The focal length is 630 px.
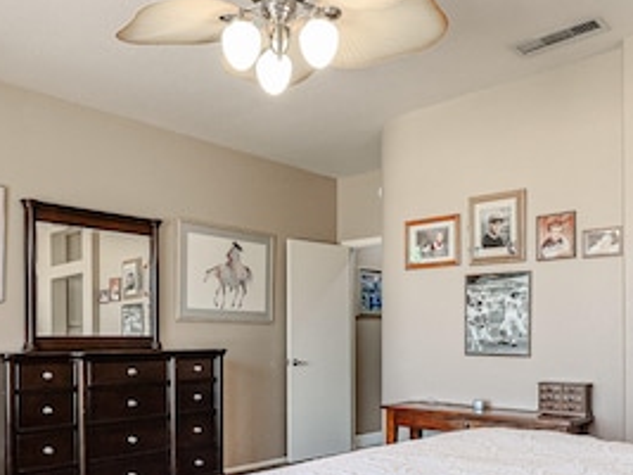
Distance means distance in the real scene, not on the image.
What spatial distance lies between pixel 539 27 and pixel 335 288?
2.83m

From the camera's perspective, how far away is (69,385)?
3.46 meters

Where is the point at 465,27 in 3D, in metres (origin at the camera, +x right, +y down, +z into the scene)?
(0.73, -1.01, 3.44)

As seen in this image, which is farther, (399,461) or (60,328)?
(60,328)

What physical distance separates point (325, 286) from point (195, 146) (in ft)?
5.39

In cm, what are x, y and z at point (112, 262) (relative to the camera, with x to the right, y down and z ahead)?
(-140, 19, 423)

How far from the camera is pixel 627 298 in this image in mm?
3526

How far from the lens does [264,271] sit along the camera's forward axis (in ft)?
17.2

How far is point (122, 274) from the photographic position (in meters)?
4.26

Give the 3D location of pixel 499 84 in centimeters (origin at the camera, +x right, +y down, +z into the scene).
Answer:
(110, -90, 420)

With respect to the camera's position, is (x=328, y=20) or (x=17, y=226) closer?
(x=328, y=20)

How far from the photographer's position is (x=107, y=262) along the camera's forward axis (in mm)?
4208

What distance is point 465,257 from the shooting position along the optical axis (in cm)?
424

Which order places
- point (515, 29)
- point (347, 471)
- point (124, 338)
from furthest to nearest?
point (124, 338), point (515, 29), point (347, 471)

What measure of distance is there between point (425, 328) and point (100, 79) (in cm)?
261

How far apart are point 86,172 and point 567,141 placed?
2983 millimetres

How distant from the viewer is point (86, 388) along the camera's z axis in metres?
3.50

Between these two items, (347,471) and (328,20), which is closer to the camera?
(347,471)

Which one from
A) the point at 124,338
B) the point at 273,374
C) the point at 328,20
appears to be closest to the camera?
the point at 328,20

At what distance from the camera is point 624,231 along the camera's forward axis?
359 centimetres

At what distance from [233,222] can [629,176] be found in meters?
2.76

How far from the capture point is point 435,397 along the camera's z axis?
4.25m

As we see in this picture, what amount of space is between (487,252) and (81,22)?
8.74 feet
